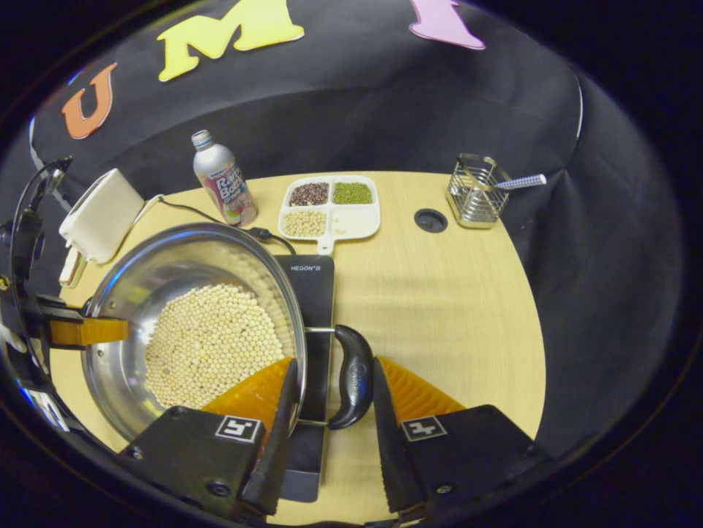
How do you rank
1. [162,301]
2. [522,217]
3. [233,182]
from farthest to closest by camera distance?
1. [522,217]
2. [233,182]
3. [162,301]

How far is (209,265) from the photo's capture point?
0.679ft

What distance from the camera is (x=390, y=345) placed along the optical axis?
238mm

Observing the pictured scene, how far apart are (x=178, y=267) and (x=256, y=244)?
0.121 metres

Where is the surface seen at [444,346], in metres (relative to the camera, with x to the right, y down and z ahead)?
(0.106, 0.103, 0.233)

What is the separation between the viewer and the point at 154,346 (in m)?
0.177

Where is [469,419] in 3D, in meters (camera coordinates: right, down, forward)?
(0.048, 0.066, 0.062)

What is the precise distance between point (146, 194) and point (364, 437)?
77.4 cm

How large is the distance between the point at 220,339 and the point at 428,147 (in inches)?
20.80

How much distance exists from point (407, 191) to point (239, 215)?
28.7 cm

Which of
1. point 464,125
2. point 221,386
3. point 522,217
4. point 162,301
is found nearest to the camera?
point 221,386

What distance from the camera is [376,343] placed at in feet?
0.788

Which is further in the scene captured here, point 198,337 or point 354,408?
point 198,337

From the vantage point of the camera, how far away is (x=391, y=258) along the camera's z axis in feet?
0.994

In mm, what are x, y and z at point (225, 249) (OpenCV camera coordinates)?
(-112, -15, 188)

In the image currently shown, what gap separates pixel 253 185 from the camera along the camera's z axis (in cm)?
41.5

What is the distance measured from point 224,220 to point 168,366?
27.8 centimetres

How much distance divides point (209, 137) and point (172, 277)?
0.210 metres

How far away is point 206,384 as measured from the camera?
158 mm

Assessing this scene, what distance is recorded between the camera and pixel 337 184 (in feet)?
1.251

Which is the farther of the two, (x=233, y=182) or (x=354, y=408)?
(x=233, y=182)

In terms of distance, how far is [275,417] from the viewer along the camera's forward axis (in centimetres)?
7.4

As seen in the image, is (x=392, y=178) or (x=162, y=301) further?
(x=392, y=178)
